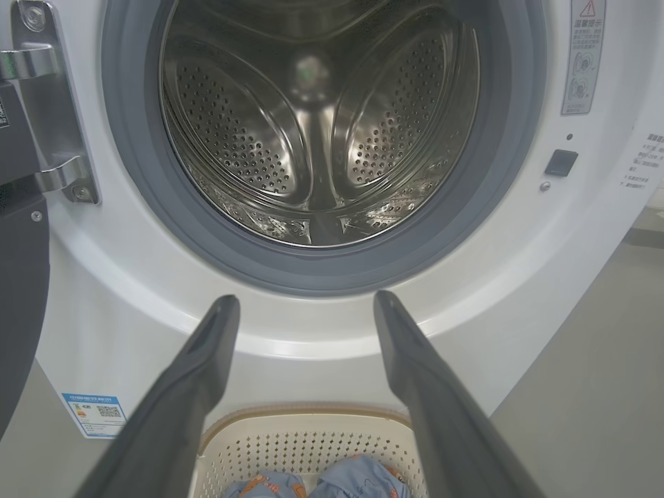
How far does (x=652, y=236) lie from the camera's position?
3.823 feet

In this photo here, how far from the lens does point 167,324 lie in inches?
12.71

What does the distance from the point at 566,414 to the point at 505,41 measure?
64.9 centimetres

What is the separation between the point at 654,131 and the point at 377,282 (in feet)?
0.822

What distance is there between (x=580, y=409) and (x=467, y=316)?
0.457m

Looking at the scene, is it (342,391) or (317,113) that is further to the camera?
(317,113)

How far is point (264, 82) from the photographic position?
48.9cm

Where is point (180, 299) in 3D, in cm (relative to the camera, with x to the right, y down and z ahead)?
(-14.7, 5.0, 32.5)

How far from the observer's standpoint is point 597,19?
222mm

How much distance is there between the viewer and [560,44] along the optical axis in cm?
23.0

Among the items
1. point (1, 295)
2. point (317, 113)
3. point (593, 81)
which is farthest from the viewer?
point (317, 113)

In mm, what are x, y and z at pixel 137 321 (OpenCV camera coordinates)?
(-185, 70, 315)

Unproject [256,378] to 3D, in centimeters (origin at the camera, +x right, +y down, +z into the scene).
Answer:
(-8.7, 14.9, 38.8)

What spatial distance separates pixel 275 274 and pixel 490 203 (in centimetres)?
20.3

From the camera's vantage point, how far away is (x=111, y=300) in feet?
0.971

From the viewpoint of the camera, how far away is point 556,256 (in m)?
0.323

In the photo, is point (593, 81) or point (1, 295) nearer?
point (1, 295)

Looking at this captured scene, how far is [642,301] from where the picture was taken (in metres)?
0.920

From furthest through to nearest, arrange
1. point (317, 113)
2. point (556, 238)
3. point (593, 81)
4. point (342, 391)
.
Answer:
point (317, 113) > point (342, 391) > point (556, 238) > point (593, 81)

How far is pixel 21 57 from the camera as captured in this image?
0.569 ft

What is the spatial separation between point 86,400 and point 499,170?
1.641 ft

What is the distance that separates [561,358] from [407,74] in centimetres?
63.9

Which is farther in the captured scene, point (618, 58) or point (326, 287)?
point (326, 287)
